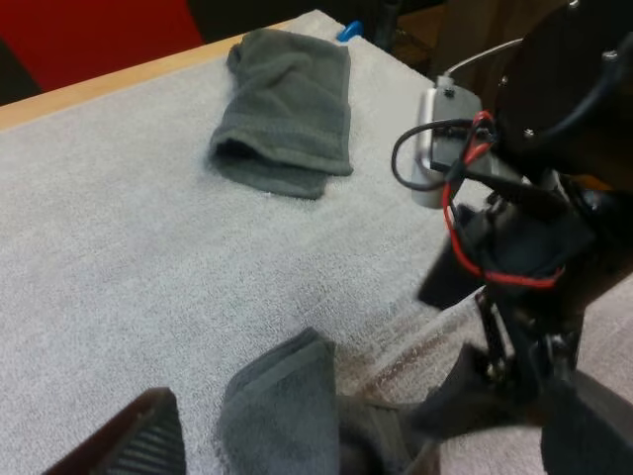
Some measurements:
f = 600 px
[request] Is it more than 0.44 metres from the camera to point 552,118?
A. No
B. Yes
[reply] A.
